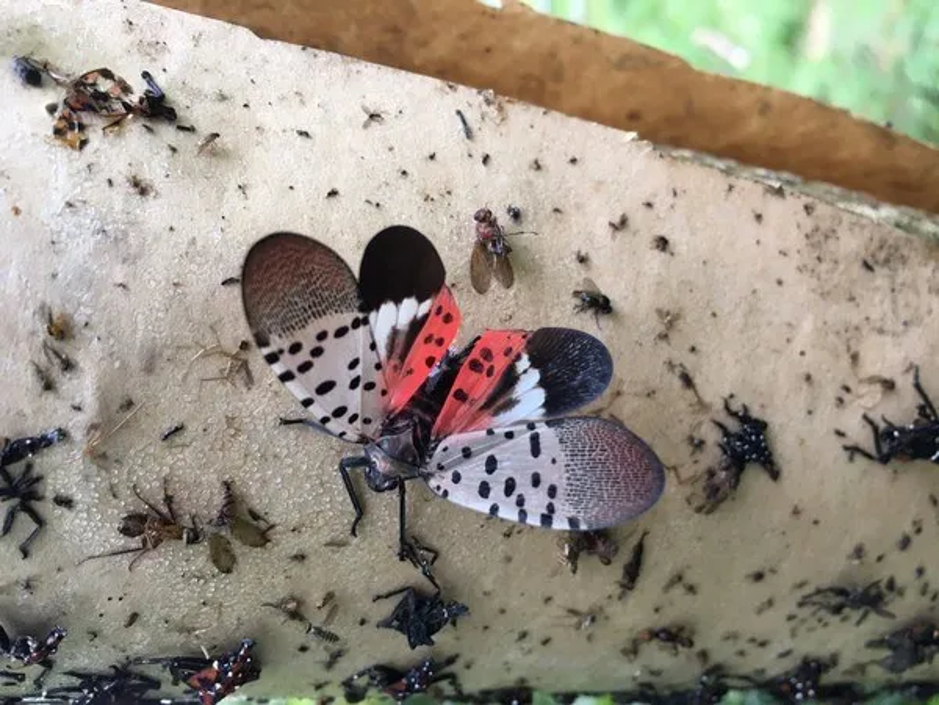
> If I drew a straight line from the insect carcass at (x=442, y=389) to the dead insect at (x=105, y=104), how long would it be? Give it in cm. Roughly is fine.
4
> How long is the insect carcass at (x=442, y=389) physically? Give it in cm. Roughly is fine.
4
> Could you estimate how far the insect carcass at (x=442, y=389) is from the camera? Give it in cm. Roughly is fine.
13
